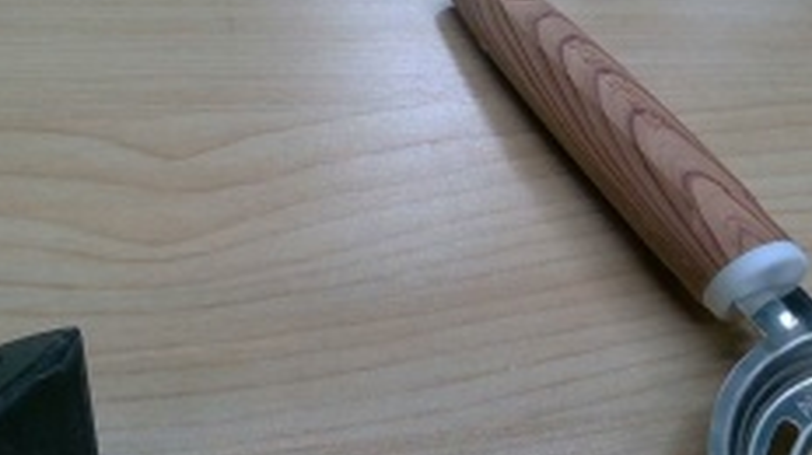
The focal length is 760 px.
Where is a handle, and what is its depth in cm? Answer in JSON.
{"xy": [677, 194], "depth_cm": 13.8}
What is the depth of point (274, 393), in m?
0.129
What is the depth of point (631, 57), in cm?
19.6
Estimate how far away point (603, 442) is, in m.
0.128
